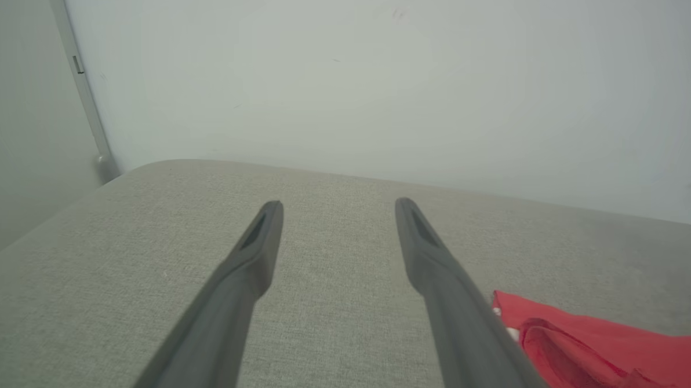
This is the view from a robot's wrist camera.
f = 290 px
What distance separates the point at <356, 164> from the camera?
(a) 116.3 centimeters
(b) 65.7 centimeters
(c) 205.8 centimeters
b
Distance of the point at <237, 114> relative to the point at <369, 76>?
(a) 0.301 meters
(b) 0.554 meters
a
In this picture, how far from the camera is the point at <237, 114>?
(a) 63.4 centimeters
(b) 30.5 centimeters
a
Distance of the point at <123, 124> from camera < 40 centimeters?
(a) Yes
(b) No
b
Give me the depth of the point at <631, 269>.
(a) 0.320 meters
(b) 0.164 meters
a
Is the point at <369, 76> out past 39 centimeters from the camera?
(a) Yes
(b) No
a
